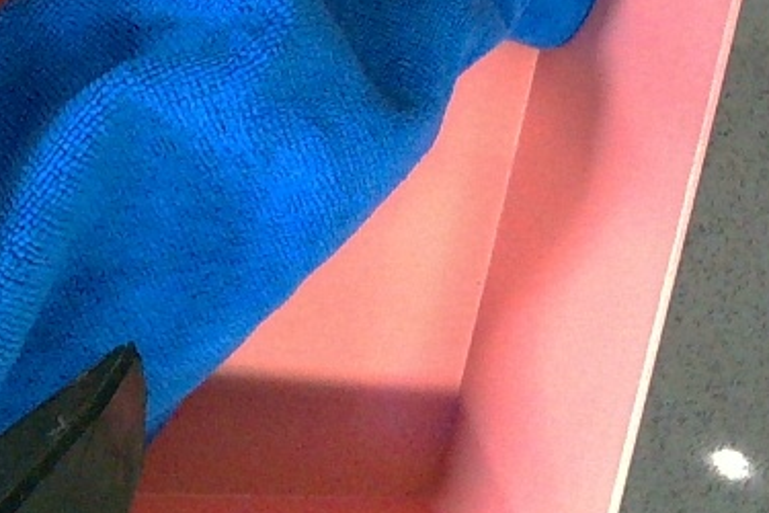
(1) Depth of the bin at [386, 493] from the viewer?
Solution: Roughly 355mm.
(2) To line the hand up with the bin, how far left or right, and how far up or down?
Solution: Approximately 17mm left and 222mm down.
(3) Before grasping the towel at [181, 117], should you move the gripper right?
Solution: No.
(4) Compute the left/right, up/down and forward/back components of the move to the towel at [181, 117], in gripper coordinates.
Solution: Go 68mm left, 22mm down and 122mm forward.
